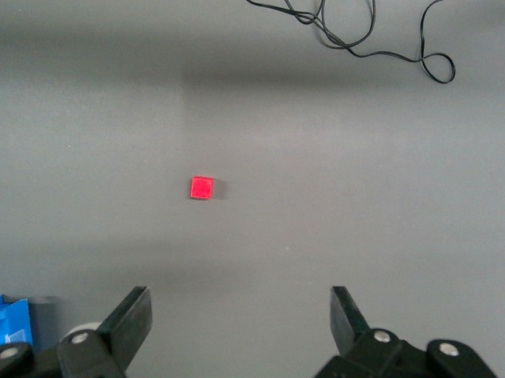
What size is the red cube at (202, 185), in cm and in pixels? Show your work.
Actual size: about 4.1 cm
Opposite edges: (202, 176), (202, 198)
Size in the image = 198 - 176 = 22 px
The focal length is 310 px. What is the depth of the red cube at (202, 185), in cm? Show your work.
Depth = focal length * actual size / size in the image = 310 * 4.1 / 22 = 57.8 cm
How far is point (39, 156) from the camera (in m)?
0.563
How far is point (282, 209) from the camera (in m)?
0.603
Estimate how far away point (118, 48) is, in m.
0.550
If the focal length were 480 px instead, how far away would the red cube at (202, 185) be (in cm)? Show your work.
Depth = focal length * actual size / size in the image = 480 * 4.1 / 22 = 89.5 cm
